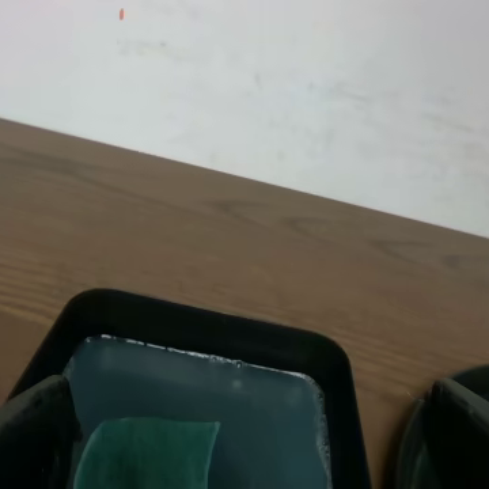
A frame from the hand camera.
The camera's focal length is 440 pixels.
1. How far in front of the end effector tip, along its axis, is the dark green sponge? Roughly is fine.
8 centimetres
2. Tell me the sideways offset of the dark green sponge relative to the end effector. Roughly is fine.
5 centimetres left
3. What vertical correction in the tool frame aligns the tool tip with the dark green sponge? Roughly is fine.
12 centimetres down
